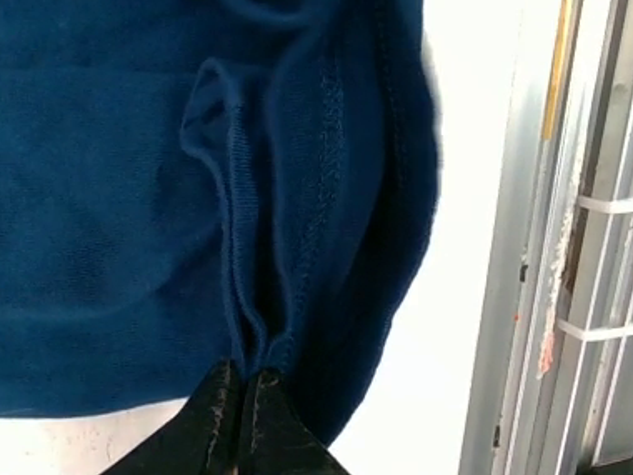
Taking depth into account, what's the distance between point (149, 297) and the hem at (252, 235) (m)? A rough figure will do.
0.03

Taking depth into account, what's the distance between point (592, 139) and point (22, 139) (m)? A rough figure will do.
0.18

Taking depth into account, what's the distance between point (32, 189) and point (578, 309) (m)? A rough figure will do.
0.20

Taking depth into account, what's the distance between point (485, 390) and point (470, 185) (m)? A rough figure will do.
0.09

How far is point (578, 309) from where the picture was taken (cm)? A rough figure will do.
25

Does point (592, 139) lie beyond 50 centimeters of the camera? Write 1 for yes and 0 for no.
0

